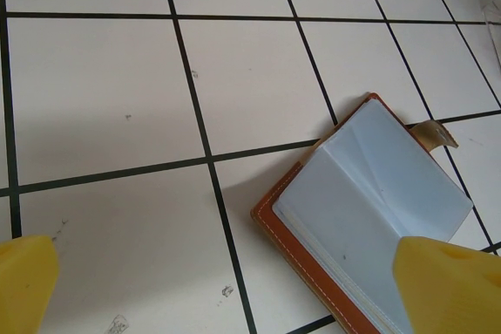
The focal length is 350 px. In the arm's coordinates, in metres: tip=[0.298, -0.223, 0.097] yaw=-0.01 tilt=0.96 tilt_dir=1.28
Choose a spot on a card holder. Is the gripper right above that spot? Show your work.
Card holder: pixel (370, 203)
Spot straight below the gripper: (159, 268)
Gap right in the image ≈ 0.128 m
Gap up in the image ≈ 0.039 m
Image right, in the arm's axes = (cos(yaw), sin(yaw)) = (cos(-0.01), sin(-0.01)) = (1.000, -0.010)
Image up, in the arm's axes = (-sin(yaw), cos(yaw)) = (0.010, 1.000)
Move = gap right × image right + gap up × image up = 0.128 × (1.000, -0.010) + 0.039 × (0.010, 1.000) = (0.128, 0.038) m
Goal = tip + move = (0.298, -0.223) + (0.128, 0.038) = (0.426, -0.185) m
Length of the move = √(0.128² + 0.038²) = 0.134 m
Lined up (within 0.02 m)? 0.134 ≥ 0.02, so no
